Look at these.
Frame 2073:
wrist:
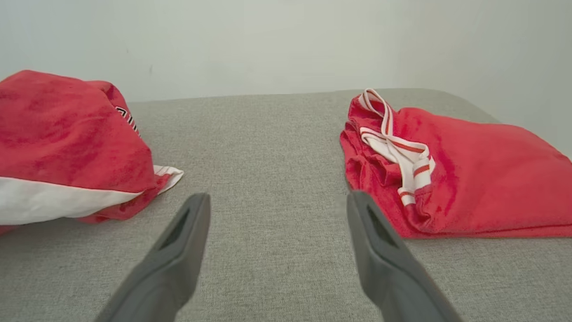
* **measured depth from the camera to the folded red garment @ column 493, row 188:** 25.3 cm.
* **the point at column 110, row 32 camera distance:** 62.6 cm.
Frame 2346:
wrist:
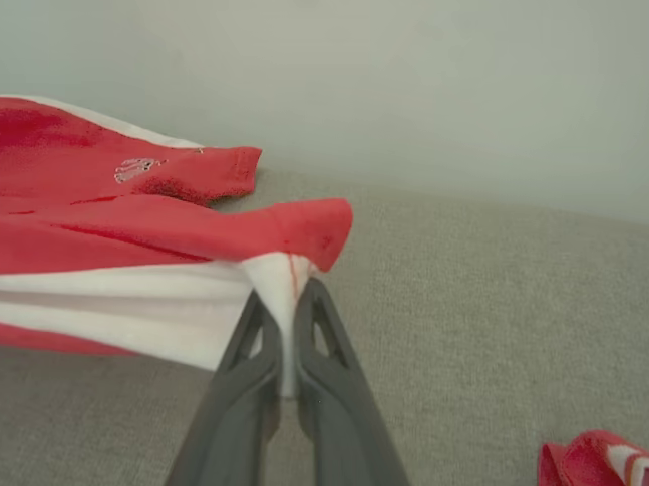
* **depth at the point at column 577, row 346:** 25.9 cm.
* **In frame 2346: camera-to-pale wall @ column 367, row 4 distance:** 42.3 cm.
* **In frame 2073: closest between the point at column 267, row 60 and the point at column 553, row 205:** The point at column 553, row 205.
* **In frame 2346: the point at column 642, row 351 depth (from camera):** 26.3 cm.
